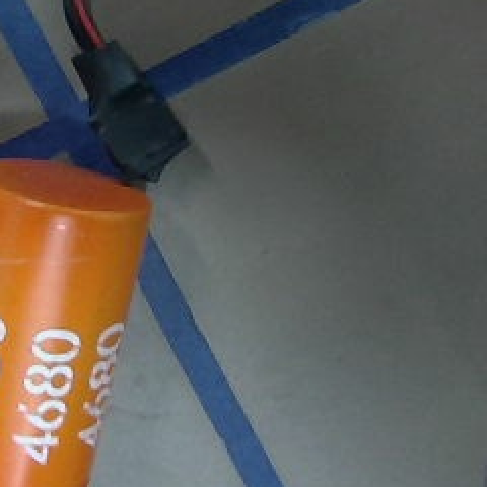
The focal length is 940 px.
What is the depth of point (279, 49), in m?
0.260
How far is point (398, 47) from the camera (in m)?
0.261
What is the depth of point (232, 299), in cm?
27.2
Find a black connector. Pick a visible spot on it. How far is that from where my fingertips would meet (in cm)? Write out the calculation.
Where the fingertips would meet: at (192, 481), depth ≈ 16.0 cm
Black connector: at (138, 128), depth ≈ 24.8 cm
Forward = object depth - fingertip depth = 24.8 - 16.0 = 8.8 cm
Right of the fingertips ≈ -0.7 cm
Down from the fingertips ≈ -6.1 cm
Straight-line distance = √(forward² + right² + down²) = √(8.8² + (-0.7)² + (-6.1)²) = 10.7 cm
